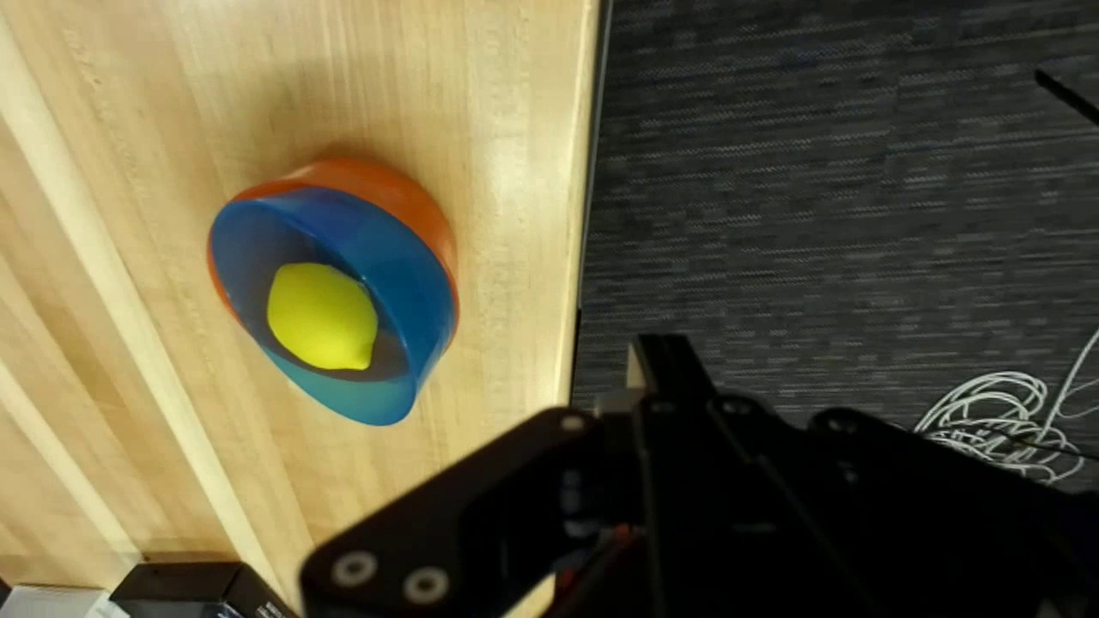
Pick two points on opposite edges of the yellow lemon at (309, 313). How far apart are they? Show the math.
Real size ≈ 5.2 cm
Opposite edges: (267, 304), (377, 329)
Size in pixels = sqrt((377 - 267)^2 + (329 - 304)^2) = 113 px
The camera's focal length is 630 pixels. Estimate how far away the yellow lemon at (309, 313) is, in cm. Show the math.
Depth = focal length * real size / size in pixels = 630 * 5.2 / 113 = 29.0 cm
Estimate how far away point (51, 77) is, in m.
0.297
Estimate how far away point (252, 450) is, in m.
0.465
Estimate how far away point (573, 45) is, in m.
0.254
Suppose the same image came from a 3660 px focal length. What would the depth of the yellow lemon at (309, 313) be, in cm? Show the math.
Depth = focal length * real size / size in pixels = 3660 * 5.2 / 113 = 168.4 cm
